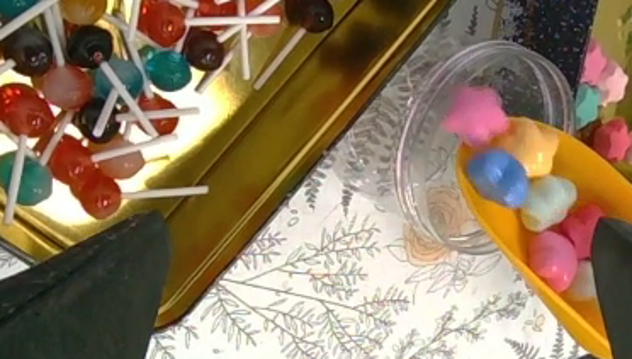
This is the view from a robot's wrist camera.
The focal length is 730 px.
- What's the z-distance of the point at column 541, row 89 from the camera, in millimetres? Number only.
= 290
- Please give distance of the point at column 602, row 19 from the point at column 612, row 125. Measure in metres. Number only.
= 0.056
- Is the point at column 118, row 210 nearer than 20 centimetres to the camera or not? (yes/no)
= No
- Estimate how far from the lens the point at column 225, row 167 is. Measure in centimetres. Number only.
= 27.2
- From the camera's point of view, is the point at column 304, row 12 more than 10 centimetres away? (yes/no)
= Yes
